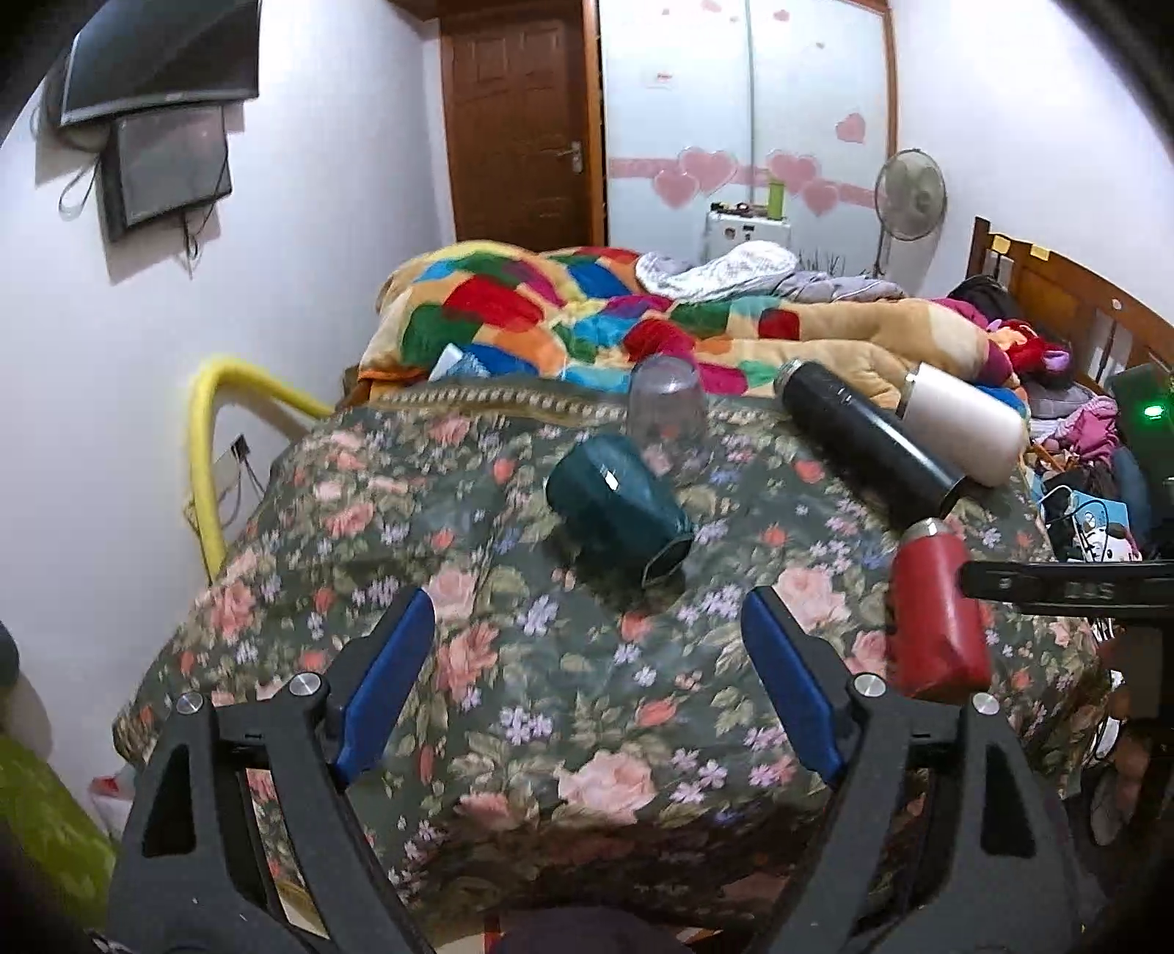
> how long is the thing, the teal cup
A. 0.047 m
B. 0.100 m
B. 0.100 m
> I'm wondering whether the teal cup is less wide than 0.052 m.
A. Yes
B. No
B. No
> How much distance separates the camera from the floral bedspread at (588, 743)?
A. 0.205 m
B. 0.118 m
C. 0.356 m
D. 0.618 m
A. 0.205 m
